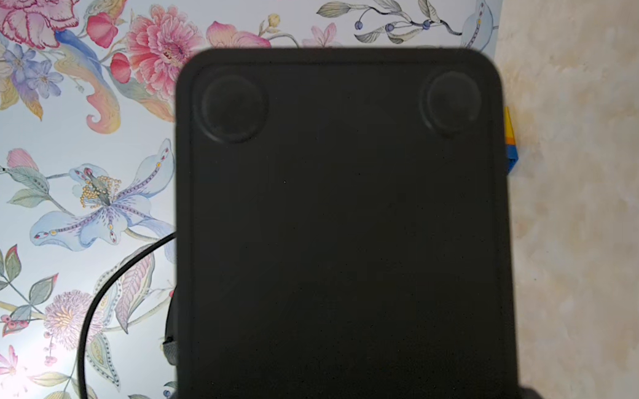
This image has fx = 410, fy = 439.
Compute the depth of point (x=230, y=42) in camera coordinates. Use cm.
63.8
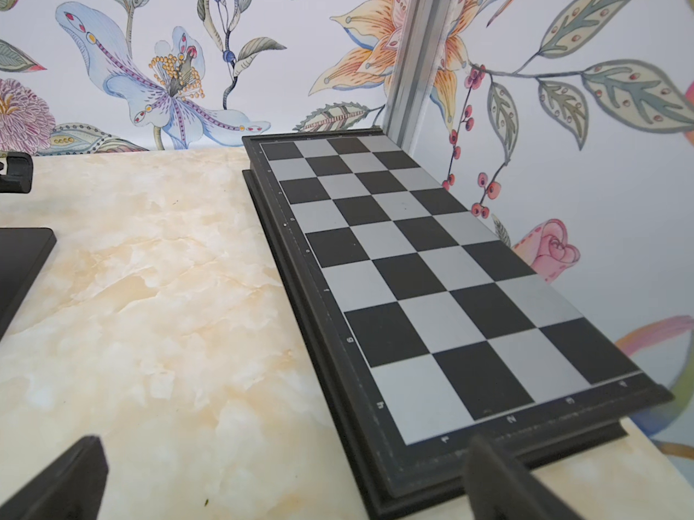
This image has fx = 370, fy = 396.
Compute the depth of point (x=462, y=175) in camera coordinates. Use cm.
44.6
